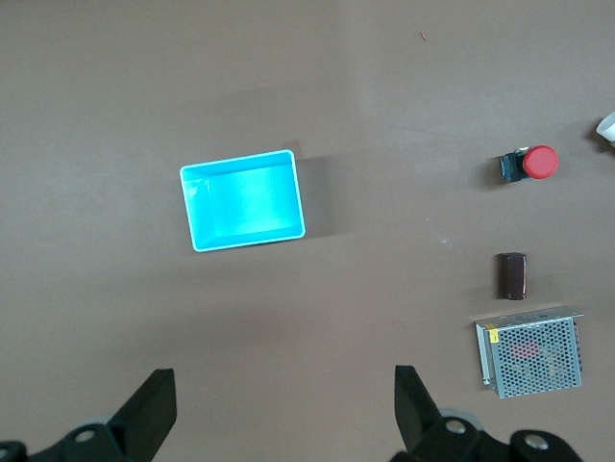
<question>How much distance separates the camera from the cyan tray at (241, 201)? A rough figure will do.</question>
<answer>Approximately 53 cm.</answer>
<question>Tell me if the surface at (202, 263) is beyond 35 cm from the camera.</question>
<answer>Yes.</answer>
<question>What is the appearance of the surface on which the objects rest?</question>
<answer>The objects rest on a plain, smooth, greyish-brown surface.</answer>
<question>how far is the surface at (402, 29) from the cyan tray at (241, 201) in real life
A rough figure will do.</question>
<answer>Approximately 32 cm.</answer>
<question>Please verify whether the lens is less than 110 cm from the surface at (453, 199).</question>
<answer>Yes.</answer>
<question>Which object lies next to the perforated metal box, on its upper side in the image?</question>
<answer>A small dark cylindrical object lies next to the perforated metal box.</answer>
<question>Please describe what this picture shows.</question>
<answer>The picture shows a view from above of a bright blue tray, a red push button, a dark cylinder, a perforated metal box and part of a white object on a plain surface, with two black gripper fingers at the bottom edge.</answer>
